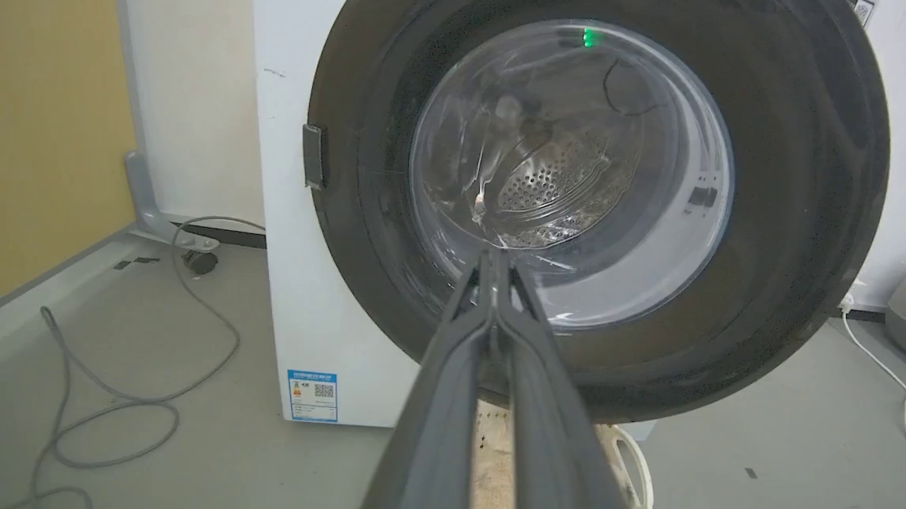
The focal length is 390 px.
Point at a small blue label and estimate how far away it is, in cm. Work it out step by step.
Position in the image: (311, 384)
Opposite edges: (289, 396), (336, 396)
Apparent size = 336 − 289 = 47 px
True size ≈ 7.1 cm
Distance from the camera = focal length × true size / apparent size = 390 × 7.1 / 47 = 58.9 cm
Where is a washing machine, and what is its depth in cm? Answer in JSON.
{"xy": [613, 119], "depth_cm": 45.6}
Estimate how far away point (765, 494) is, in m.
0.675
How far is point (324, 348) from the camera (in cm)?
54.1
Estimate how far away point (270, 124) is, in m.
0.393
